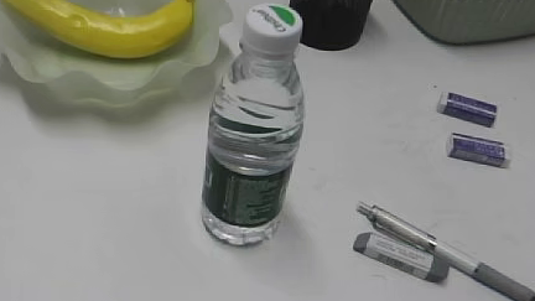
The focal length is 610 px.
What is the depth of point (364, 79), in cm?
56.9
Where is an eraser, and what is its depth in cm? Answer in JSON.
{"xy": [463, 108], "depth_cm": 53.3}
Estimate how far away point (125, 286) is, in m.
0.404
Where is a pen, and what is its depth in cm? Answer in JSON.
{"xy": [389, 223], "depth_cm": 45.0}
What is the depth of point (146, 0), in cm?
59.9
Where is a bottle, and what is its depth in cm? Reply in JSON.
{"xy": [256, 103], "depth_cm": 34.3}
